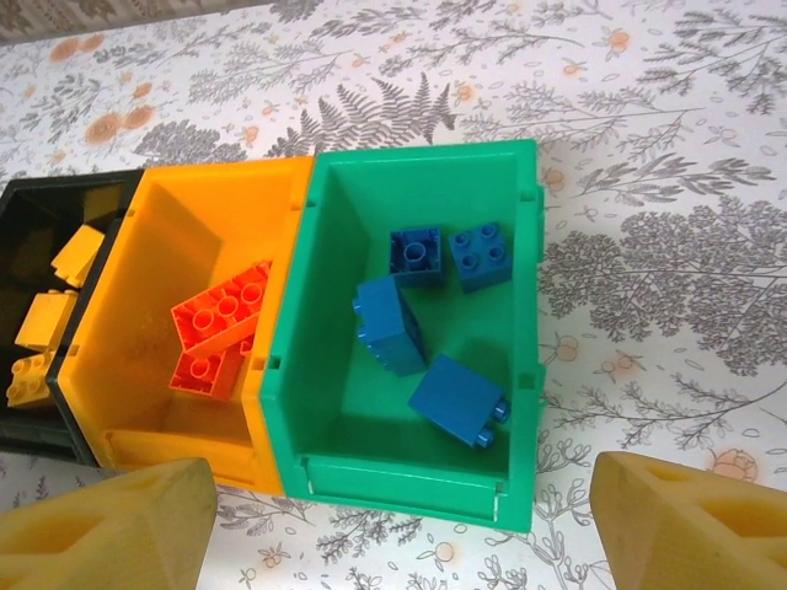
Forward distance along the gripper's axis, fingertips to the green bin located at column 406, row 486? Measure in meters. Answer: The green bin located at column 406, row 486 lies ahead of the gripper tips, along the gripper axis, by 0.09 m.
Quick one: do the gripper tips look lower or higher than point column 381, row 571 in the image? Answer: The gripper tips are higher in the image.
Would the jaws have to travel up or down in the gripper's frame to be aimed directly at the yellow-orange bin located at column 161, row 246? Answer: To aim directly at the yellow-orange bin located at column 161, row 246, the end effector must shift, in its own frame, down.
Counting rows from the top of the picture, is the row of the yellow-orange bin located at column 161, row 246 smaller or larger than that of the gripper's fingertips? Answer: The row number is smaller for the yellow-orange bin located at column 161, row 246.
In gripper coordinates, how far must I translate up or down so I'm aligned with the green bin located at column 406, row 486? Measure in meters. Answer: The up/down offset of the green bin located at column 406, row 486 from the tool axis, in the gripper's frame, is 0.10 m down.
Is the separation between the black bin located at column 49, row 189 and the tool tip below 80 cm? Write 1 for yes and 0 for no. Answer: 1
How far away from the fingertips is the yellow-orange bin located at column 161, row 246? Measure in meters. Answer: Right now, the yellow-orange bin located at column 161, row 246 is 0.27 m from the gripper tips.
